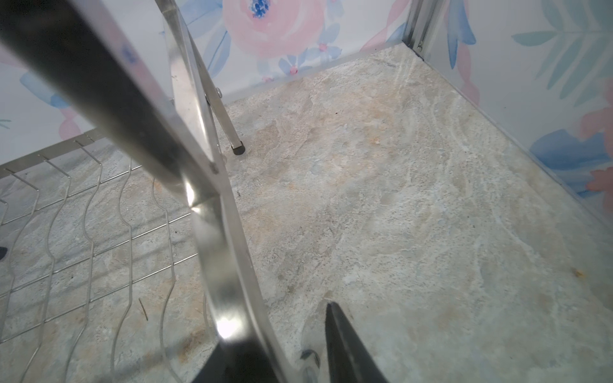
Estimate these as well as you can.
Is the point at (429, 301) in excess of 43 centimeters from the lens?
No
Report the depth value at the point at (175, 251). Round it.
Approximately 23 centimeters
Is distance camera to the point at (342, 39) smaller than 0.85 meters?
Yes
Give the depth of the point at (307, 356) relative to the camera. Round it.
Approximately 17 centimeters
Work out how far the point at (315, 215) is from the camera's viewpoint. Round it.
Approximately 23 centimeters
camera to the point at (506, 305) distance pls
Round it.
Approximately 17 centimeters
